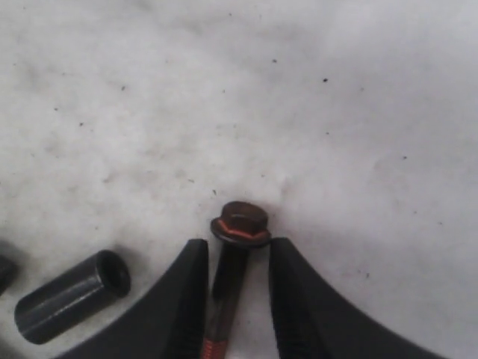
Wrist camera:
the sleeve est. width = 17 mm.
